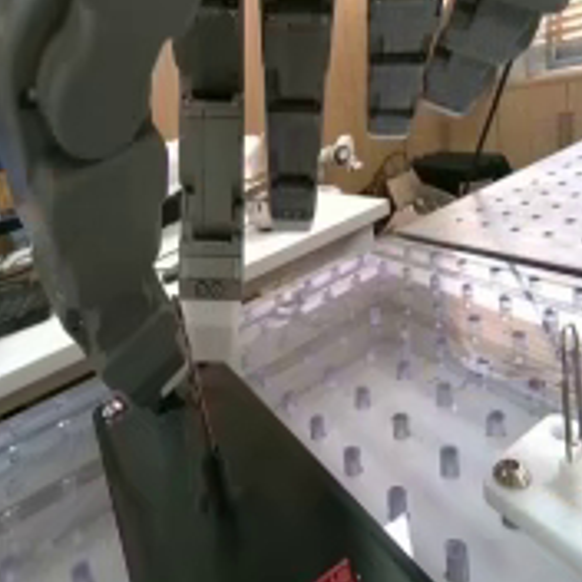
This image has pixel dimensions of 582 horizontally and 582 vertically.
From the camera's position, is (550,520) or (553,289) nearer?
(550,520)

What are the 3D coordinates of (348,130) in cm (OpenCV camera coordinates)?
(40.0, -84.3, 315.4)

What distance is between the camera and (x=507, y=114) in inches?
104.01

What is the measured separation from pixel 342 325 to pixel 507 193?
0.226m

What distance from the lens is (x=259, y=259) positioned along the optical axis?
0.647 m

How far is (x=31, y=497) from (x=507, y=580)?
0.190 metres

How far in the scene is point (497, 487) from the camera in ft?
0.460

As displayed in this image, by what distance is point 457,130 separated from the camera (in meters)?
2.968

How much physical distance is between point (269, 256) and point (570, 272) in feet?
1.425

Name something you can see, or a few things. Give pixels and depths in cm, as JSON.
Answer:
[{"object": "black plate", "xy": [289, 534], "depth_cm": 14.1}]

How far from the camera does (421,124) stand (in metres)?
3.225

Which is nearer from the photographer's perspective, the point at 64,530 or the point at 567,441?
the point at 567,441

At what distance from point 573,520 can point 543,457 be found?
2.0 cm

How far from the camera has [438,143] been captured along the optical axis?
123.34 inches

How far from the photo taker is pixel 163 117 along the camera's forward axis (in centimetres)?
238.6

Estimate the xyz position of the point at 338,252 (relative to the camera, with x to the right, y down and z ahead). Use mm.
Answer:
(75, -46, 723)

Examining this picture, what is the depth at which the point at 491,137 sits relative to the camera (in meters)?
2.769

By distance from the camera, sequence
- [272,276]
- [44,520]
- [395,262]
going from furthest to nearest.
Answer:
[272,276]
[395,262]
[44,520]
